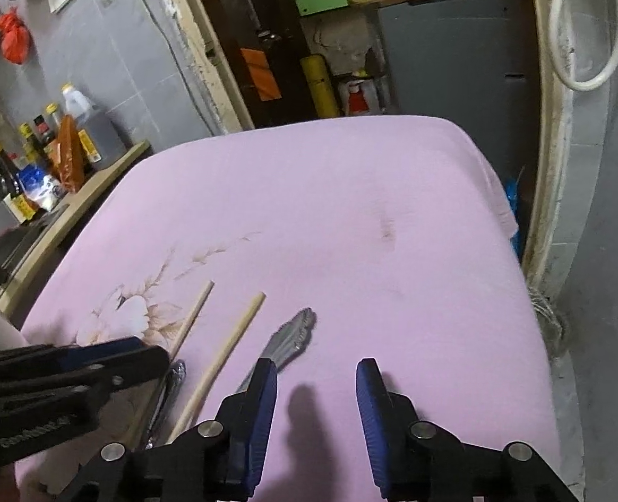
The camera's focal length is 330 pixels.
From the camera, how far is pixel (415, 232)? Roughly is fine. It's about 19 centimetres away.
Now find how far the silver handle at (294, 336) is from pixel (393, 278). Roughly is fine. It's about 6 centimetres.
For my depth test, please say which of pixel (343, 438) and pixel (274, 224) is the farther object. Pixel (274, 224), I'd say.
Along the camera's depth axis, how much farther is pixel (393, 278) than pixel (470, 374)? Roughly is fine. Estimated 5 centimetres.
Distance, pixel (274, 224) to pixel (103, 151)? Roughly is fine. approx 66 centimetres
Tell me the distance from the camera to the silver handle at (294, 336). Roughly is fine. Roughly 16 centimetres from the viewpoint.
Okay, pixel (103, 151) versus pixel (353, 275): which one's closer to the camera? Pixel (353, 275), by the look of it.
